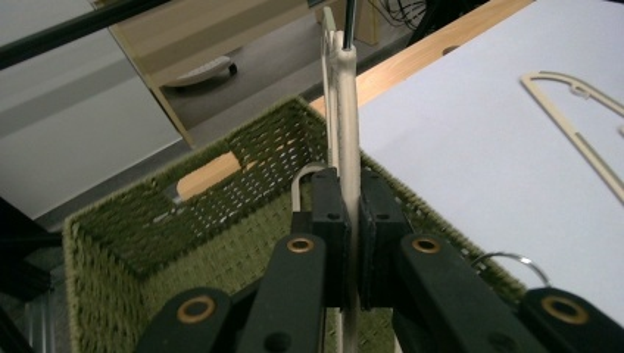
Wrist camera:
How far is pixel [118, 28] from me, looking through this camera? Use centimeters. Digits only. 113
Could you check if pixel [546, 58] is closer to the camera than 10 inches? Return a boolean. false
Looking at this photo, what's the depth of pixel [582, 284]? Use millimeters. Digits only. 282
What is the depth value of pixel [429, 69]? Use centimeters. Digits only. 54
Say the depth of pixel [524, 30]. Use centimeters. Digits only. 56
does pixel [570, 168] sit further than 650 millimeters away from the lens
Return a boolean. false
